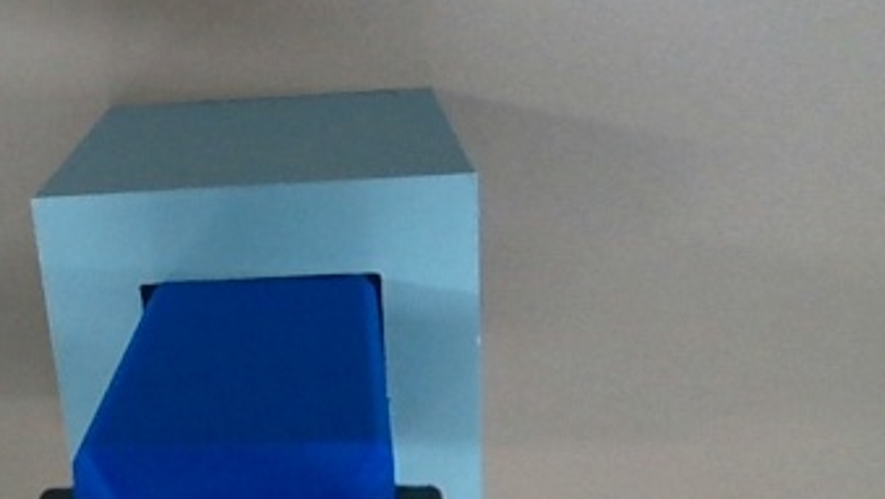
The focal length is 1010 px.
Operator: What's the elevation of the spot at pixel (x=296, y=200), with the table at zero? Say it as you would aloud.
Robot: seventy-seven millimetres
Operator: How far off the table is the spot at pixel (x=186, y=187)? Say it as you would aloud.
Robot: seventy-four millimetres
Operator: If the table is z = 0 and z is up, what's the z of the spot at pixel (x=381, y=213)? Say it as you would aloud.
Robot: seventy-seven millimetres
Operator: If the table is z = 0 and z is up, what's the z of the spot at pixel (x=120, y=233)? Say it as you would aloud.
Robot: seventy-eight millimetres
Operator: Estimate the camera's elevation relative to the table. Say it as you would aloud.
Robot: two hundred seventy-one millimetres
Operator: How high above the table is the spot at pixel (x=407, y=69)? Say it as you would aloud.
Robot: zero millimetres
